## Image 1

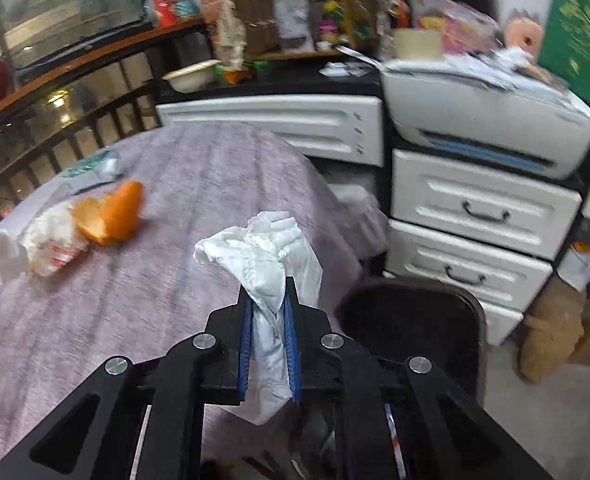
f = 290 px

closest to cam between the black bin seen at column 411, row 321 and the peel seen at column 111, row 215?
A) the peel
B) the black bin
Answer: A) the peel
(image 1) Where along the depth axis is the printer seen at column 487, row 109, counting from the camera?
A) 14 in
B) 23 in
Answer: A) 14 in
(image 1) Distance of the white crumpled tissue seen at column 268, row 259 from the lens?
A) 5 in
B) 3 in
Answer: A) 5 in
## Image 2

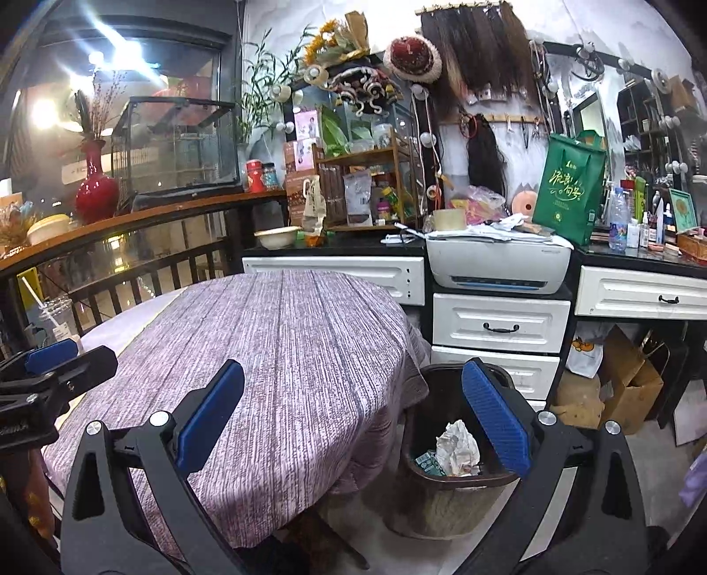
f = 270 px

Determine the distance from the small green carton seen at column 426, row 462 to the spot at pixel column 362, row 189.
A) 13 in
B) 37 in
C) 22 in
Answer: B) 37 in
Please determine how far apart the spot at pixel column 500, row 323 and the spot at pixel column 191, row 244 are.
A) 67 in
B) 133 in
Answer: A) 67 in
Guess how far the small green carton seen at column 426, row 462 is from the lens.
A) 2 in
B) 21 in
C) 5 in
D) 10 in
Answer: B) 21 in
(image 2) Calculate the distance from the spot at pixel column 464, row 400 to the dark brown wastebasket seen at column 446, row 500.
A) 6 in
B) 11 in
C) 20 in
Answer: B) 11 in
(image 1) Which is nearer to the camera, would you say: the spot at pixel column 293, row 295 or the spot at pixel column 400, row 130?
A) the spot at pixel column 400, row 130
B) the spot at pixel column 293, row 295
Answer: B) the spot at pixel column 293, row 295
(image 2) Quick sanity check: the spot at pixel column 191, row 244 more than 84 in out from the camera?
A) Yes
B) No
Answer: B) No
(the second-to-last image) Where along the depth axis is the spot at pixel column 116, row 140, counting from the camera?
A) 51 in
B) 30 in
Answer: A) 51 in
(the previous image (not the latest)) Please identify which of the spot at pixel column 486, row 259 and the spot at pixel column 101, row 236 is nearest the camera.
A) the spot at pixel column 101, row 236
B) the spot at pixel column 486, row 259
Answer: A) the spot at pixel column 101, row 236
